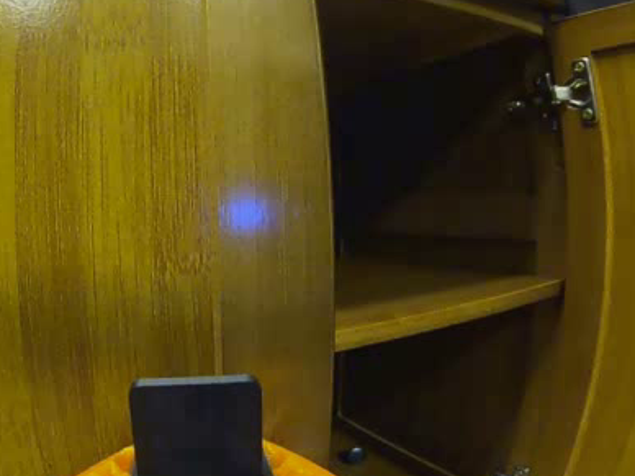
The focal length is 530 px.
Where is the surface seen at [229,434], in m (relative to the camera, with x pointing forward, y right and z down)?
(0.103, -0.017, 0.047)

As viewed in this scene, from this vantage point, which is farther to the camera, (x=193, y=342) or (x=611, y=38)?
(x=611, y=38)

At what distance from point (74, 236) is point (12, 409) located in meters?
0.066

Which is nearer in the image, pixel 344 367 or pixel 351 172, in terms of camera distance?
pixel 351 172

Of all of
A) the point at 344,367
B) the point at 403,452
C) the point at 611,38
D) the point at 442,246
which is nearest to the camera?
the point at 611,38

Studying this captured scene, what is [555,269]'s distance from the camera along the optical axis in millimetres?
364

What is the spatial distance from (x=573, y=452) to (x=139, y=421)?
1.253ft

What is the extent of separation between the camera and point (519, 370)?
0.400 metres

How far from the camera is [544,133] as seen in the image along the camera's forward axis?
0.360 m

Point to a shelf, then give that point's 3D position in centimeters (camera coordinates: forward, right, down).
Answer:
(427,298), at (33.9, 7.4, 4.5)

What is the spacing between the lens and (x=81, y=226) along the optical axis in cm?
13.7

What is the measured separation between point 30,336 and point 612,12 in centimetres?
39.2

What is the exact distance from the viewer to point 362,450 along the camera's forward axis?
599 mm

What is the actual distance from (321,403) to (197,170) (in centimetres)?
9.0

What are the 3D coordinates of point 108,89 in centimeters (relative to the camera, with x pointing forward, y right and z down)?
(13.7, -5.9, -4.9)

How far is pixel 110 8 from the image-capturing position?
133 millimetres

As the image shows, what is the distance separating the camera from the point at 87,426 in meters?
0.141

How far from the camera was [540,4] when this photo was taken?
1.056 ft
